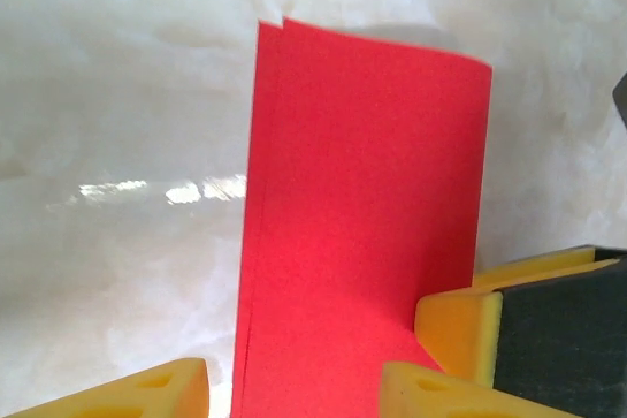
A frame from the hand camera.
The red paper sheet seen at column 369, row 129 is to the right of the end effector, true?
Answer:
yes
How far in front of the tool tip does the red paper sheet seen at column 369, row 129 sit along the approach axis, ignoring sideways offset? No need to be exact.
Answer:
The remaining forward travel before the fingers are even with the red paper sheet seen at column 369, row 129 is 3 in.
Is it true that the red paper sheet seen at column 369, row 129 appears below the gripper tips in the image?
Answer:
No.
